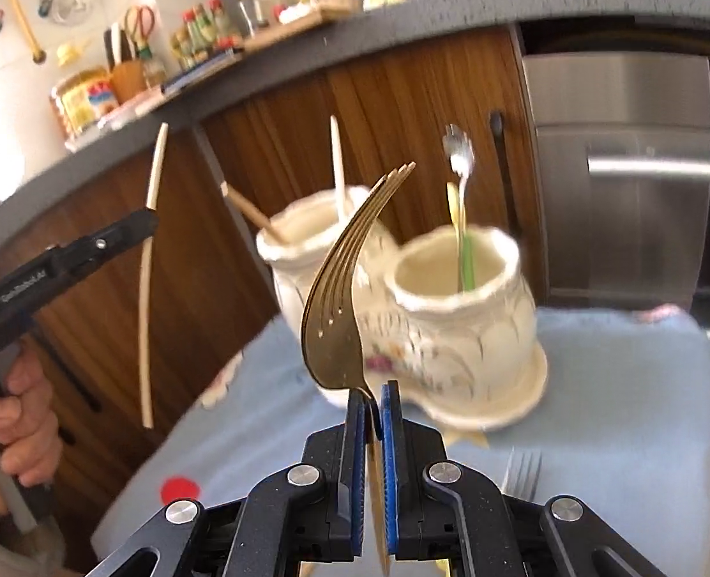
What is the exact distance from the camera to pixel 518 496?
0.203m

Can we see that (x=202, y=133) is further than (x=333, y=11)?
Yes

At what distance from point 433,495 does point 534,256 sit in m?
0.433

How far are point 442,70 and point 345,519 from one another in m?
0.412

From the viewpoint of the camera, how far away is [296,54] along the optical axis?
39.0 cm

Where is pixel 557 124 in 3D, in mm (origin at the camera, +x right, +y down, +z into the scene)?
(204, -169, 339)

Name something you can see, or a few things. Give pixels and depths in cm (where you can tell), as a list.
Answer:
- silver fork (522,470): 21.6 cm
- gold fork (340,288)
- two-pot holder (439,314): 20.0 cm
- cloth (599,390): 23.6 cm

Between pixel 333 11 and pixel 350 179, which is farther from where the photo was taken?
pixel 350 179

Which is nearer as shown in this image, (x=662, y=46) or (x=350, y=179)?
(x=662, y=46)

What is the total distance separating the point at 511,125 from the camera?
0.364m

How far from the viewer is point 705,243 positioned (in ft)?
1.029

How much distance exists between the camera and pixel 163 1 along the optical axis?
28.73 inches

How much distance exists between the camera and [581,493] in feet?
0.611

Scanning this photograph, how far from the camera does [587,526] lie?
2.10 inches

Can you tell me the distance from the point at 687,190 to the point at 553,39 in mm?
212

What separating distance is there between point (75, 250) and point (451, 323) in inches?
8.06

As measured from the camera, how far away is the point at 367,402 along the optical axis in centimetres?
11.3

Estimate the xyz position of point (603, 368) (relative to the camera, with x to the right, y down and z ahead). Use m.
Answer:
(0.186, 0.059, 0.249)
